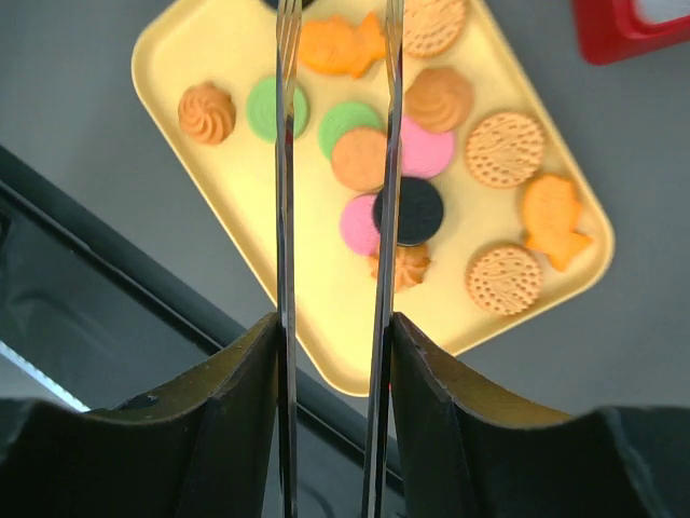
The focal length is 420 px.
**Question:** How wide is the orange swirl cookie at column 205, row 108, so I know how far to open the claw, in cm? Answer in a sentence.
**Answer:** The orange swirl cookie at column 205, row 108 is roughly 4.1 centimeters across.

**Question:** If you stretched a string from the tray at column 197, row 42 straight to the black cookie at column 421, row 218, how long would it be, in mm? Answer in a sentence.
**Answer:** The distance from the tray at column 197, row 42 to the black cookie at column 421, row 218 is 199 millimeters.

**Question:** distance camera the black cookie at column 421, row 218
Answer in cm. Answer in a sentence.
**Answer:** Along the camera's viewing axis, the black cookie at column 421, row 218 is 27.2 centimeters out.

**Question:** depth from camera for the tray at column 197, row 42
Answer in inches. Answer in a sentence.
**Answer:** The tray at column 197, row 42 has a depth from the camera of 11.6 inches.

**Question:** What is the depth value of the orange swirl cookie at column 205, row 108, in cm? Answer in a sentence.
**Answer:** The orange swirl cookie at column 205, row 108 appears at a camera distance of 29.0 centimeters.

